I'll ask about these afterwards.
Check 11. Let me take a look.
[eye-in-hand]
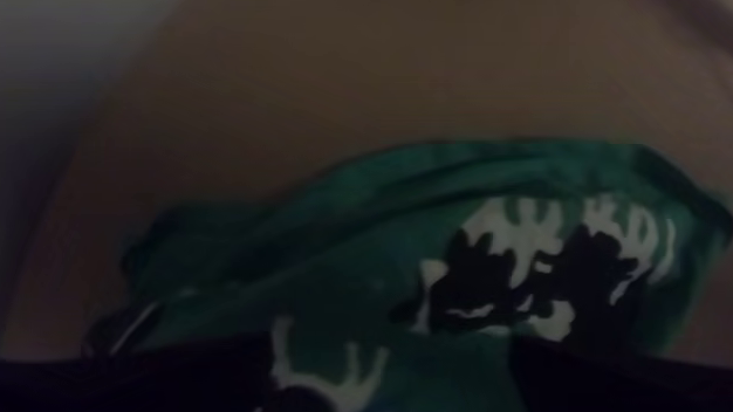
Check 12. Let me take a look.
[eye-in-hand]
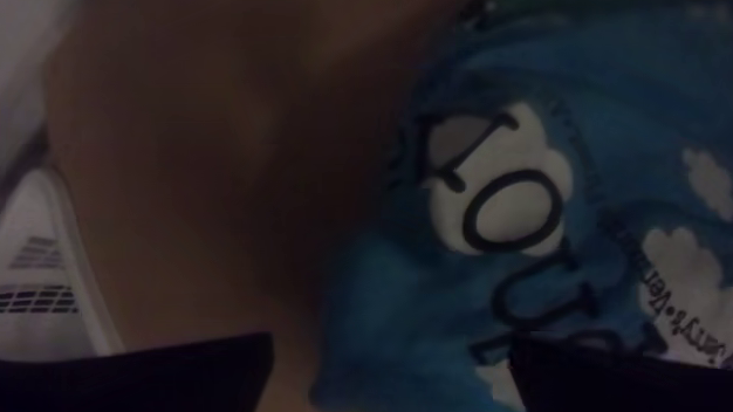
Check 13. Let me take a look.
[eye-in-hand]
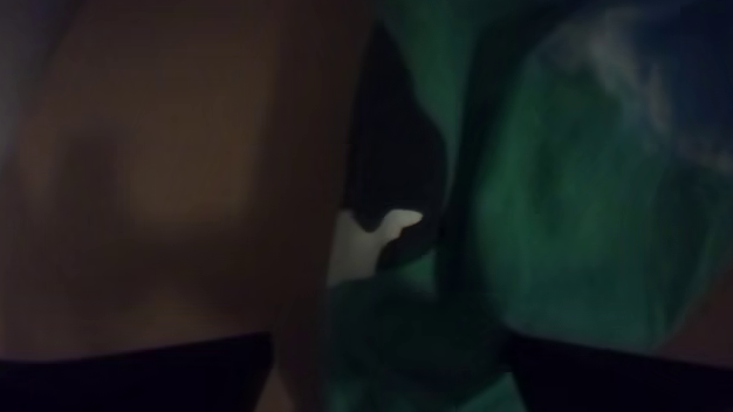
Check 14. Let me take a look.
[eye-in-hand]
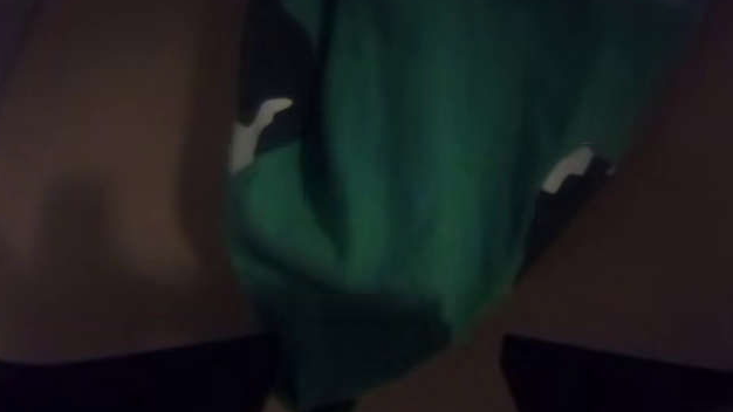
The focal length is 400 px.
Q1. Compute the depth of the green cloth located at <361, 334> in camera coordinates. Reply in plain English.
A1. Around 127 millimetres.

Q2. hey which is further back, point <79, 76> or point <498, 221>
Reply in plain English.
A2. Point <79, 76> lies farther out.

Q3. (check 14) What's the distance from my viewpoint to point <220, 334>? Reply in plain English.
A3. 185 millimetres from the camera.

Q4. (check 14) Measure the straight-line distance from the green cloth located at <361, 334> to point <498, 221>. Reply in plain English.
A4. About 58 millimetres.

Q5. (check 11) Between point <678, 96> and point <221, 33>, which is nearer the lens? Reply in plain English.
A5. Pretty sure it's point <678, 96>.

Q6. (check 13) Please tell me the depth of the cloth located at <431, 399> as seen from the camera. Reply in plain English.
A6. Estimated at 117 millimetres.

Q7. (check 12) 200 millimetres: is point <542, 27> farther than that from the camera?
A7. Nope.

